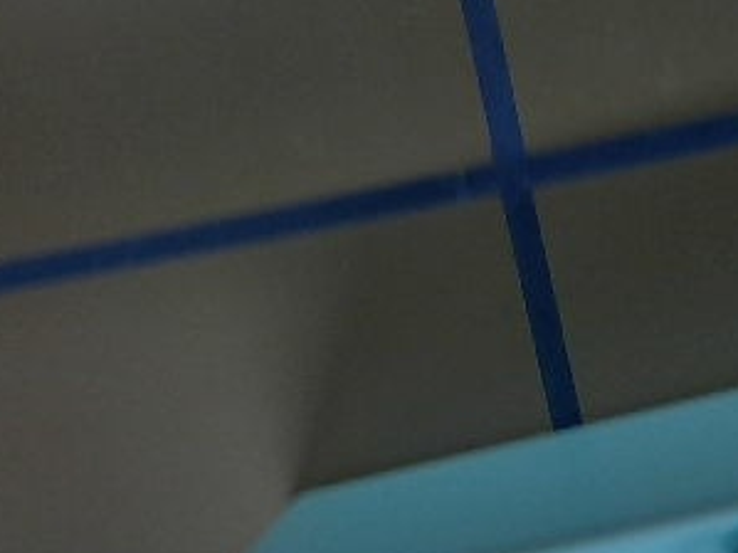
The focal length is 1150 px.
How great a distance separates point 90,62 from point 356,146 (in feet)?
0.297

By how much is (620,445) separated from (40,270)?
19.9cm

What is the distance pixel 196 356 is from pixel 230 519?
0.191 ft

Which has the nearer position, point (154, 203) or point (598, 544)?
point (598, 544)

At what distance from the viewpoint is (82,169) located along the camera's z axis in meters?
0.387

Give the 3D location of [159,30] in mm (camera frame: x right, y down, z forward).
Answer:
(-67, -78, 371)

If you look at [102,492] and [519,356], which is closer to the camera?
[519,356]

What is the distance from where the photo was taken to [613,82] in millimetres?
345

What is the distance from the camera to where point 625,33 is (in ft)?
1.119

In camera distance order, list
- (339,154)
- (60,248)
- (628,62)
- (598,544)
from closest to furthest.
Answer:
(598,544)
(628,62)
(339,154)
(60,248)

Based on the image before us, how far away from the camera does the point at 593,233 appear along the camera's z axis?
0.358 m

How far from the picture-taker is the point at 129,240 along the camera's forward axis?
15.36 inches

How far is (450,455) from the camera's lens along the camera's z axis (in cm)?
38.5

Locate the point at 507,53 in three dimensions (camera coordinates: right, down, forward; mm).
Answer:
(43, -69, 350)

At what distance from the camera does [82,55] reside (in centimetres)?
37.8

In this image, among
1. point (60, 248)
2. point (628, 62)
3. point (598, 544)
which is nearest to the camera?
point (598, 544)

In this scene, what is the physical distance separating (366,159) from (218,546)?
0.145m

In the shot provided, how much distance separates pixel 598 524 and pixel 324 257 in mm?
126

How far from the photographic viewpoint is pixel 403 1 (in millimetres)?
352

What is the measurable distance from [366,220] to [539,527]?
4.46 inches

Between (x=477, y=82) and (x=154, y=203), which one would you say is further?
(x=154, y=203)

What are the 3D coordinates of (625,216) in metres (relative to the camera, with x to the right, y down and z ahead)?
(0.080, -0.019, 0.355)

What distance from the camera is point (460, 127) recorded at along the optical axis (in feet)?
1.176
